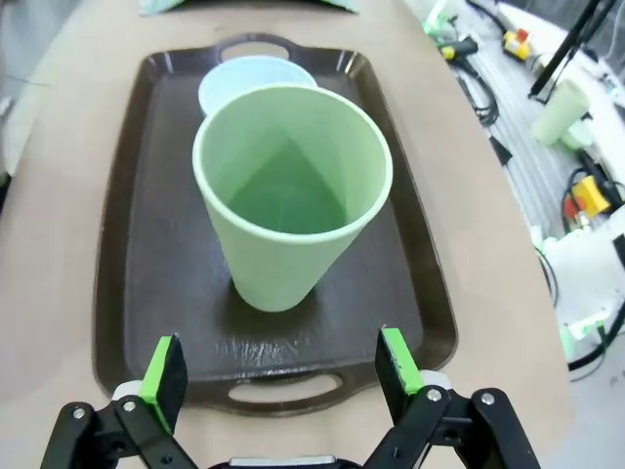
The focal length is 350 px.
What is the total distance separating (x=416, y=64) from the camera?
47.2 cm

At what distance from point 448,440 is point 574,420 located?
1.098 ft

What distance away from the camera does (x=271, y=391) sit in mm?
250

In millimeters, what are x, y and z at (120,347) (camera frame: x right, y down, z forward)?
(-146, 83, 246)

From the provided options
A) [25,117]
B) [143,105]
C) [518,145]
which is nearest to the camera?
[143,105]

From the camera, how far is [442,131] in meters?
0.412

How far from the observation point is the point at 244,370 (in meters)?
0.257

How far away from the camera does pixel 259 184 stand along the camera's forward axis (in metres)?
0.227

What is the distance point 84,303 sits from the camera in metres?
0.259

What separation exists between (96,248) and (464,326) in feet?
1.132

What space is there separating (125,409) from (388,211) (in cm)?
29.8

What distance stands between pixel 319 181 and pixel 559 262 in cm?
45.1

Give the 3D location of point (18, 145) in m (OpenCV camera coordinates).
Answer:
(-1.437, -0.484, 1.309)

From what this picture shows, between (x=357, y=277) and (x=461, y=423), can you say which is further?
(x=357, y=277)

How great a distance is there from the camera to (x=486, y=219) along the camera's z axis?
1.187 feet

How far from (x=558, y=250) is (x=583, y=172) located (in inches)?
12.53

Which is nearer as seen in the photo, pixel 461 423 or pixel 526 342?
pixel 461 423

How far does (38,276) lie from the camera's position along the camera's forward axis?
0.855 feet

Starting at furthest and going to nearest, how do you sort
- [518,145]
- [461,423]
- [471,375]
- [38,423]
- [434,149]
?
[518,145] → [434,149] → [471,375] → [38,423] → [461,423]

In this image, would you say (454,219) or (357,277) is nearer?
(357,277)

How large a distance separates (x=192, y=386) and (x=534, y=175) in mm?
720

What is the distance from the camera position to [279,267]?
6.22 inches

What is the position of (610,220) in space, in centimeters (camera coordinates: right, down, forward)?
(42.3, -3.0, 35.8)
